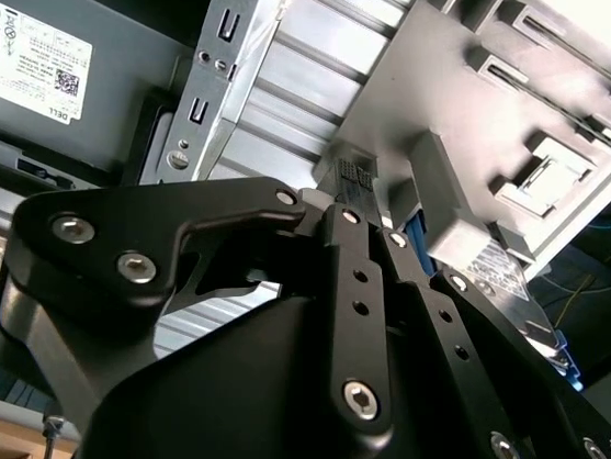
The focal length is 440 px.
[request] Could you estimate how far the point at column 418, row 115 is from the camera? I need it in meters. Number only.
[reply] 0.347
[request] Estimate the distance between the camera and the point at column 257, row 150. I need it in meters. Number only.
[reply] 0.381
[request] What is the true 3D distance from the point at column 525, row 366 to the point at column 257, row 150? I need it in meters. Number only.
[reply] 0.315
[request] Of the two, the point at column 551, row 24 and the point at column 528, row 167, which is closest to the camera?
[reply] point at column 551, row 24
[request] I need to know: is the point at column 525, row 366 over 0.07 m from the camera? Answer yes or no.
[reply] yes
